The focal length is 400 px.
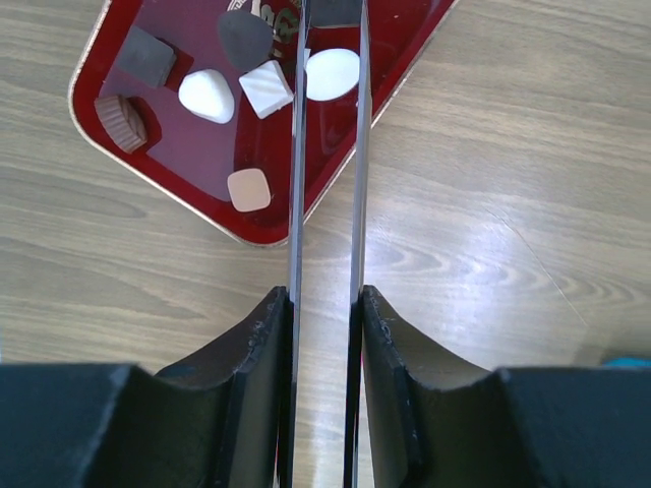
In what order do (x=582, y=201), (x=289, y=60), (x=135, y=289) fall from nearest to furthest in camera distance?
(x=289, y=60) < (x=582, y=201) < (x=135, y=289)

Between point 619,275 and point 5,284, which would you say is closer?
point 619,275

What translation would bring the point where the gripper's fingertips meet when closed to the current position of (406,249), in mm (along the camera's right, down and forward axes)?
(57, -16, 137)

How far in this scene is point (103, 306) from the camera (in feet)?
1.022

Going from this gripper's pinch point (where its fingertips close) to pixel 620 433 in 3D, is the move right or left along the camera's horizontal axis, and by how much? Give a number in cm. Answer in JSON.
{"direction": "right", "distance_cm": 2.5}

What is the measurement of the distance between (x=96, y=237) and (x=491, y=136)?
0.291m

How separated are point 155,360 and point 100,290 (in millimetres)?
71

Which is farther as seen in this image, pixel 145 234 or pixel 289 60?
pixel 145 234

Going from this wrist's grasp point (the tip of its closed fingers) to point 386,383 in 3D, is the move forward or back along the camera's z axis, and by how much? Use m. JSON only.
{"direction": "back", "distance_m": 0.066}

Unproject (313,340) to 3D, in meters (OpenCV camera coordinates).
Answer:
(-0.012, 0.073, 0.312)

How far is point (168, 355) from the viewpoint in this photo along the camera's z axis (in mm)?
322

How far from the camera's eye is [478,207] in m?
0.275

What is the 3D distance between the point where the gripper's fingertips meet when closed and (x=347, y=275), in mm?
146

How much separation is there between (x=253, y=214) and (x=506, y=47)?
195 millimetres

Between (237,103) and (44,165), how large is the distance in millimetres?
149

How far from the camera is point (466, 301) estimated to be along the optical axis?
0.971 feet

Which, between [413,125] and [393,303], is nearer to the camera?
[413,125]

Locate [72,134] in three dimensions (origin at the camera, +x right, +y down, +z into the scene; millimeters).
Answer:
(-178, -78, 273)

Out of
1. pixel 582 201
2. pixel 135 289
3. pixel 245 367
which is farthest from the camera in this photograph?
pixel 135 289

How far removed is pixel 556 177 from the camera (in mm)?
266

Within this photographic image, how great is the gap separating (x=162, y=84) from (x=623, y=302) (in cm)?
35.6

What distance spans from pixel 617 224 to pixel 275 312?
0.271 metres

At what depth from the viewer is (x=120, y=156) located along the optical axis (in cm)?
25.5

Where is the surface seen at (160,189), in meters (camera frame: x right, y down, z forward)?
(-0.120, -0.041, 0.282)

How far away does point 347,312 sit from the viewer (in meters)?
0.303

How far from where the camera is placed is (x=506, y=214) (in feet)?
0.903

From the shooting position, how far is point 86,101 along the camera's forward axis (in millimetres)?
252
